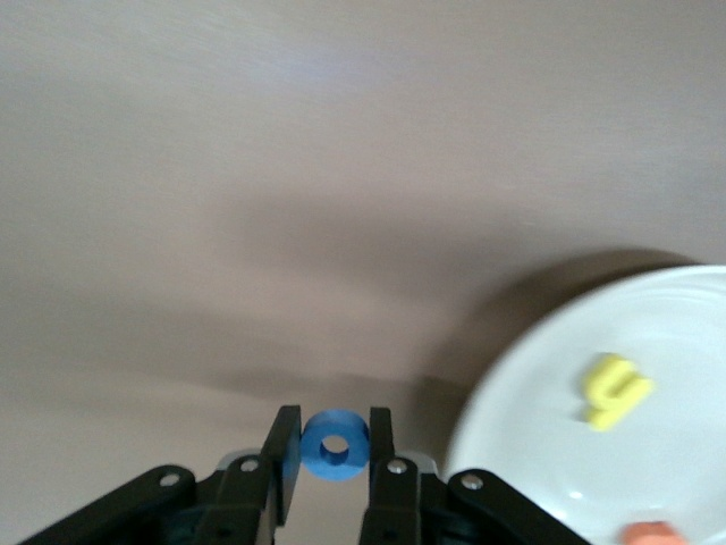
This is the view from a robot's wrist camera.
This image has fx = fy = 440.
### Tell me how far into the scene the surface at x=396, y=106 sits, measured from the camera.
175 mm from the camera.

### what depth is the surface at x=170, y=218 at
I'd estimate 183 mm.

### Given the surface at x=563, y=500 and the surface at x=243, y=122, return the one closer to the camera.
Closer: the surface at x=243, y=122

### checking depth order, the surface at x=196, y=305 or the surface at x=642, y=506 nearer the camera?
The surface at x=196, y=305 sits closer.

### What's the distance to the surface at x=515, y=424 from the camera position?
Estimated at 210 mm.

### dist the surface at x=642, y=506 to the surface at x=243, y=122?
My estimate is 277 mm.

